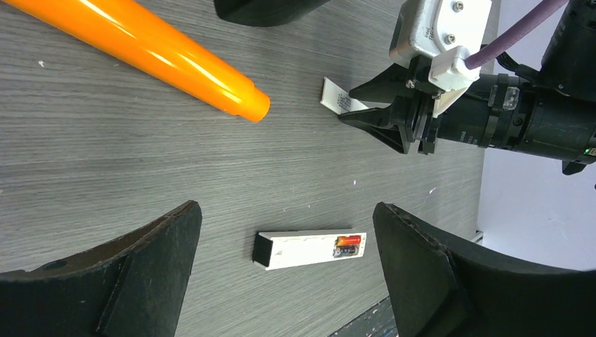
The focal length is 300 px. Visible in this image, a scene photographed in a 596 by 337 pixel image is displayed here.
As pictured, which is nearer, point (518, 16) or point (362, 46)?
point (362, 46)

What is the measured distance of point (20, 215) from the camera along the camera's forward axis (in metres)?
0.17

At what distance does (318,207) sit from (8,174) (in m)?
0.25

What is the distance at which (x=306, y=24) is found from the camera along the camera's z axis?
11.51 inches

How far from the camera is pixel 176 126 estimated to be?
21.9 centimetres

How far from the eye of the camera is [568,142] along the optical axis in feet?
0.76

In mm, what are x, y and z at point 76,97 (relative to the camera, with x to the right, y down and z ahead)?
(-130, -42, 177)

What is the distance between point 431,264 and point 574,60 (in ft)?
0.70

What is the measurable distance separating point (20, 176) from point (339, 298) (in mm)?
339

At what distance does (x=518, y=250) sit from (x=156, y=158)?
0.85 meters

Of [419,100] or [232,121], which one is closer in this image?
[419,100]

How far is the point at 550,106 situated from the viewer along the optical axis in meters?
0.23

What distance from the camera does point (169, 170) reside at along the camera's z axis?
21.9 centimetres

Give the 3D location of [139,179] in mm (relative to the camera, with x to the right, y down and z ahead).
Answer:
(-108, 7, 206)

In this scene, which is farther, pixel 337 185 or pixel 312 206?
pixel 337 185

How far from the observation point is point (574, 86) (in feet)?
0.70

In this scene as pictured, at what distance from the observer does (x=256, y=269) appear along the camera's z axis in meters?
0.28

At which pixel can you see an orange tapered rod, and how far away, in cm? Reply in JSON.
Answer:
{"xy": [148, 42], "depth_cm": 17.2}
